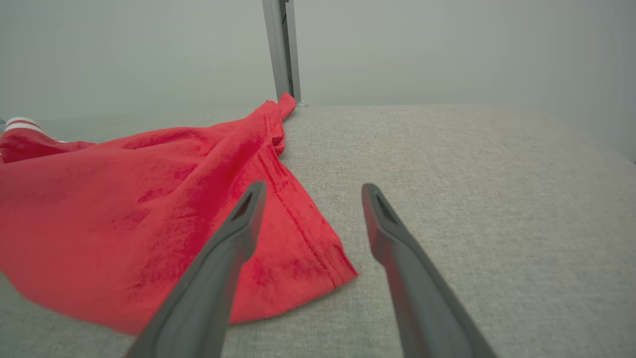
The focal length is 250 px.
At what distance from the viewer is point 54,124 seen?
1.181 feet

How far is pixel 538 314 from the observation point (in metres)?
0.124

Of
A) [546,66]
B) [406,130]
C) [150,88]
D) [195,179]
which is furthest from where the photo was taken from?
[150,88]

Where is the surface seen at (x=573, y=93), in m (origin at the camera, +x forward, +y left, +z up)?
(0.563, -0.636, 0.205)

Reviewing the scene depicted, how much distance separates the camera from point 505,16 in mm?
481

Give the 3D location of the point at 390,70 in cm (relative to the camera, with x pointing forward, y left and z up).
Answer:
(57.4, -17.7, 25.3)

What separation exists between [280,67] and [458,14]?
1.325 feet

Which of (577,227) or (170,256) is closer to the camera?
(170,256)

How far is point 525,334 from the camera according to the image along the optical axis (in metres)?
0.118

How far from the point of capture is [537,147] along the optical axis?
0.245m

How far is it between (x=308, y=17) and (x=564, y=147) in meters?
0.501

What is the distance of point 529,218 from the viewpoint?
17.3 centimetres

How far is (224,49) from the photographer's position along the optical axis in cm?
57.2

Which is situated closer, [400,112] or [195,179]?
[195,179]

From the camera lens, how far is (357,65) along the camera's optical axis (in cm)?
57.4

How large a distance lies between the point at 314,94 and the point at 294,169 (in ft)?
1.497

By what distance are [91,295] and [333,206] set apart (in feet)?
0.495

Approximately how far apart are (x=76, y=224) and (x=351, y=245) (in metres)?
0.181

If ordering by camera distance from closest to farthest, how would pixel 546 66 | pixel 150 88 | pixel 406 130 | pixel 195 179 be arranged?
1. pixel 195 179
2. pixel 406 130
3. pixel 546 66
4. pixel 150 88

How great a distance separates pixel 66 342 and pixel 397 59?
652 millimetres

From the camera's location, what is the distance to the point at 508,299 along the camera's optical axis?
13.1 centimetres

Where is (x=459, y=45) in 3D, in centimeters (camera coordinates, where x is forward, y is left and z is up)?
(52.6, -31.9, 29.1)
